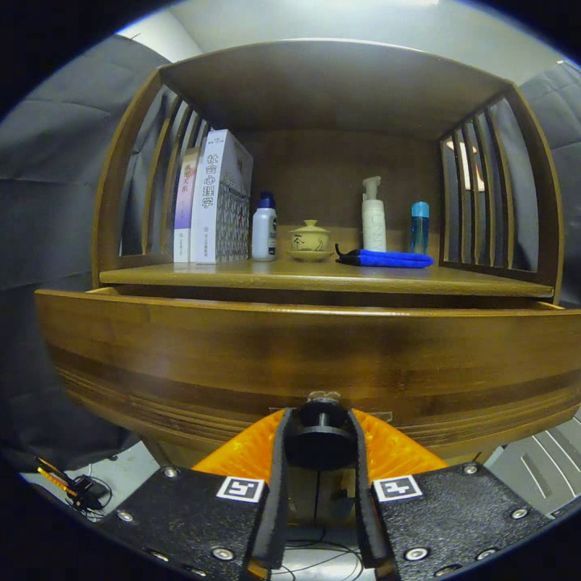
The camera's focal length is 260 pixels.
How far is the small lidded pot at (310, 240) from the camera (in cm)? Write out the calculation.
True size ≈ 6.2 cm
Edges: (290, 241), (329, 241)
Size in the image = 329 − 290 = 39 px
Distance from the camera = focal length × true size / size in the image = 260 × 6.2 / 39 = 41.3 cm
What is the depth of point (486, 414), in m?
0.138
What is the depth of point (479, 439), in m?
0.141
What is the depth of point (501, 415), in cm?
13.8
